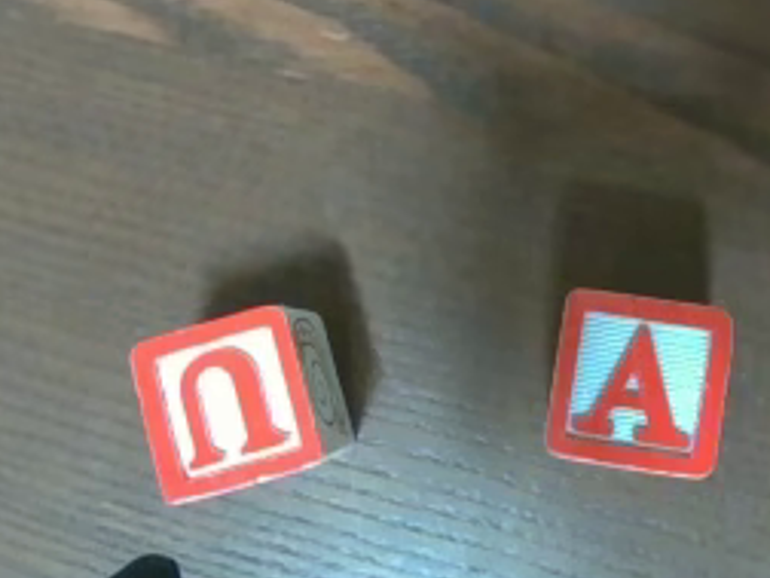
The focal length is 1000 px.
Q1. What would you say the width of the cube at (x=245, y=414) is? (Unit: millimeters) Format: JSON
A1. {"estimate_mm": 36}

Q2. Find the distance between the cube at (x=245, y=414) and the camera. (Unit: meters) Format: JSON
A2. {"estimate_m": 0.179}

